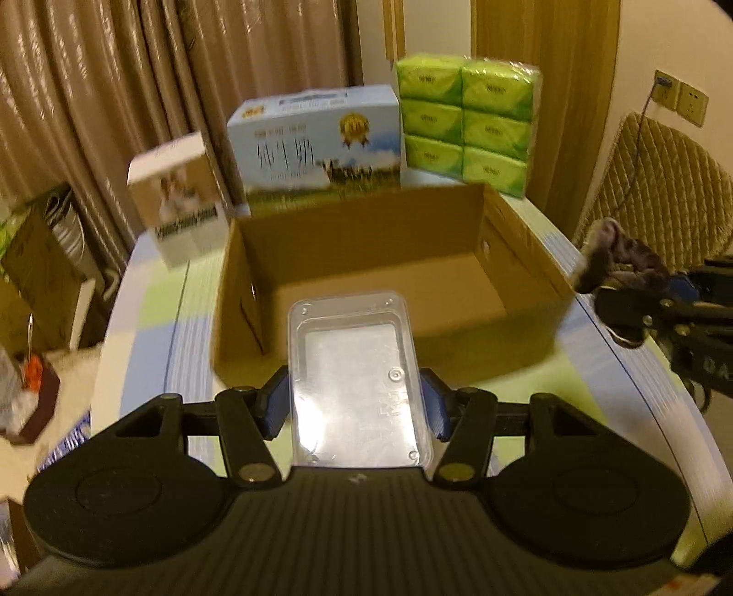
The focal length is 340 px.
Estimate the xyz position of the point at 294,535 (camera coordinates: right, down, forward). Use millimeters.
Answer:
(-10, 39, 44)

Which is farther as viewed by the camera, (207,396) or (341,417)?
(207,396)

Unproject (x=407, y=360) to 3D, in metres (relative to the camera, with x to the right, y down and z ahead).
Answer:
(0.020, 0.026, 0.131)

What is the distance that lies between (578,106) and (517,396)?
31.40 inches

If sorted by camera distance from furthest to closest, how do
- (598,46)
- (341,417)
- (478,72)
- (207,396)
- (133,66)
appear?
(133,66) > (598,46) > (478,72) > (207,396) > (341,417)

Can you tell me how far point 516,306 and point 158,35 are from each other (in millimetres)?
1417

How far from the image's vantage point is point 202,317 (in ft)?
1.521

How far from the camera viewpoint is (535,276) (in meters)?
0.340

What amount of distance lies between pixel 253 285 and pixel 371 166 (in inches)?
10.67

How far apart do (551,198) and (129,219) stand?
1.707 m

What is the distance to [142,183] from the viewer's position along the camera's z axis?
41.9cm

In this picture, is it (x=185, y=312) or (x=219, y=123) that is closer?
(x=185, y=312)

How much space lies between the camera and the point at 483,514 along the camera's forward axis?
4.8 cm

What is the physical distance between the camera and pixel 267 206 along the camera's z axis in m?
0.582

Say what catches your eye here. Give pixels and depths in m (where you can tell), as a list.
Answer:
- dark purple velvet scrunchie (614, 257): 0.144 m
- white carton (179, 202): 0.469 m
- clear plastic tray (355, 376)
- checked desk (609, 367): 0.350 m
- open cardboard box (385, 257): 0.484 m
- blue milk carton (321, 142): 0.502 m

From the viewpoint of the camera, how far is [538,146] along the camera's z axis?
0.724 m

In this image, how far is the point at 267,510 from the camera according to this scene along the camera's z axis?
49mm

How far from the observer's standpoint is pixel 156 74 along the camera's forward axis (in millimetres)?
943
